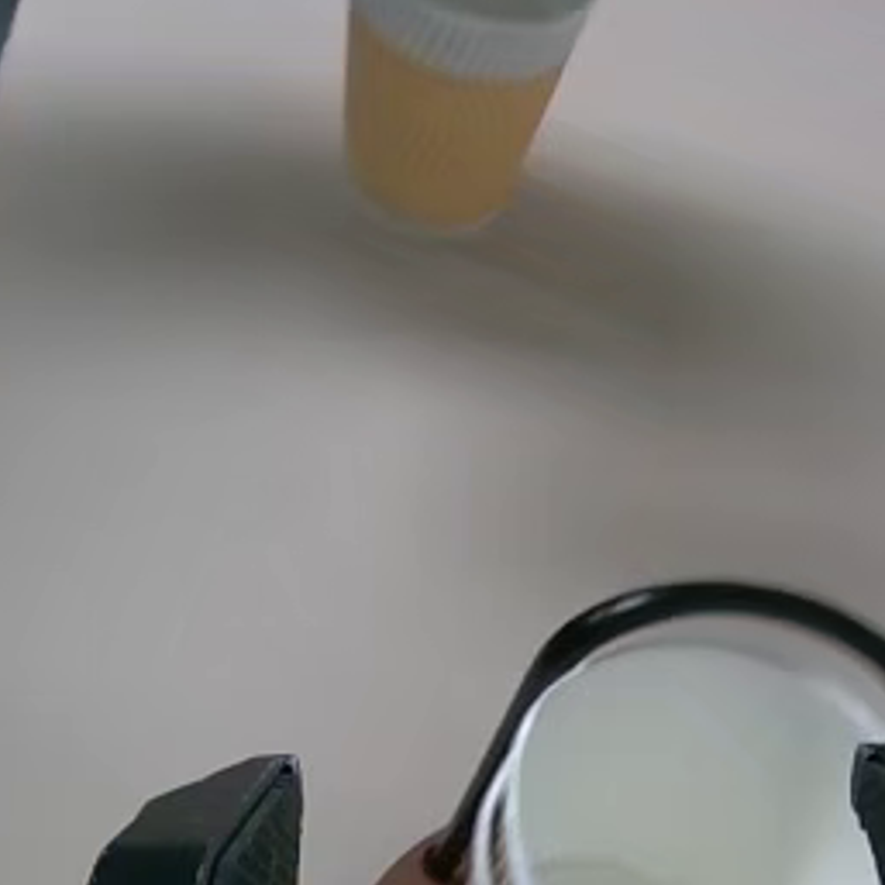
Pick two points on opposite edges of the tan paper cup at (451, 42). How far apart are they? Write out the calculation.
Physical size ≈ 6.0 cm
Edges: (348, 39), (571, 47)
Apparent size = √((571 − 348)² + (47 − 39)²) = 223 px
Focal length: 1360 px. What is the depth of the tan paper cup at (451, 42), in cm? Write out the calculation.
Distance = focal length × physical size ÷ apparent size = 1360 × 6.0 ÷ 223 = 36.6 cm
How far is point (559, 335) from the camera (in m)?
0.393
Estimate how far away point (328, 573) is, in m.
0.338
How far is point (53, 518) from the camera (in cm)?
32.9
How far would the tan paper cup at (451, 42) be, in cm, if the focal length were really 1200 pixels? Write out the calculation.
Distance = focal length × physical size ÷ apparent size = 1200 × 6.0 ÷ 223 = 32.3 cm
